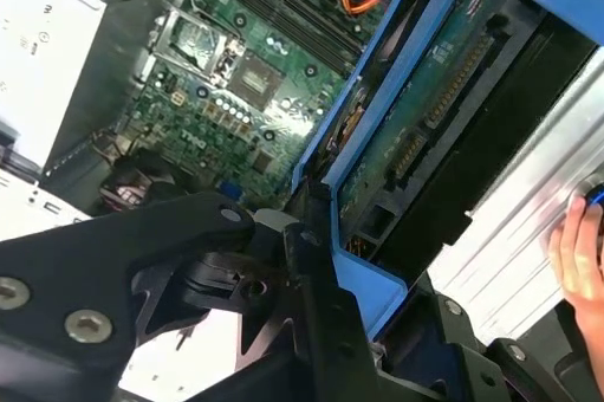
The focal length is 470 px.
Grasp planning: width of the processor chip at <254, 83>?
Approx. 4.1 cm.
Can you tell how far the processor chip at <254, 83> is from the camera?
Approx. 43.8 cm.
